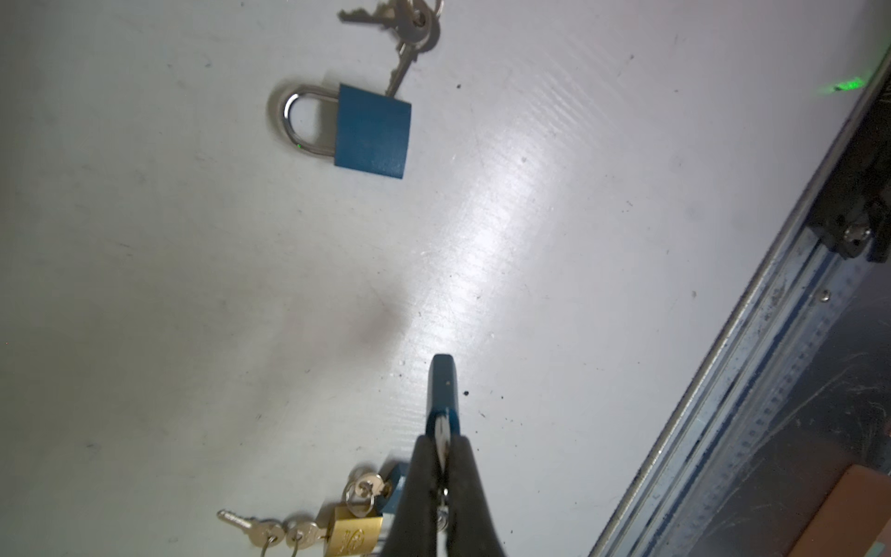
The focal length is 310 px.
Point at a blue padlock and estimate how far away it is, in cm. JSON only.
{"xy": [369, 147], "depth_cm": 10.7}
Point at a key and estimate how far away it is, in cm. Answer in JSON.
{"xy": [264, 532], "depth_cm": 14.7}
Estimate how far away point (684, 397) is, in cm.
23.5
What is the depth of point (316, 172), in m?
0.11
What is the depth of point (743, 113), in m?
0.17
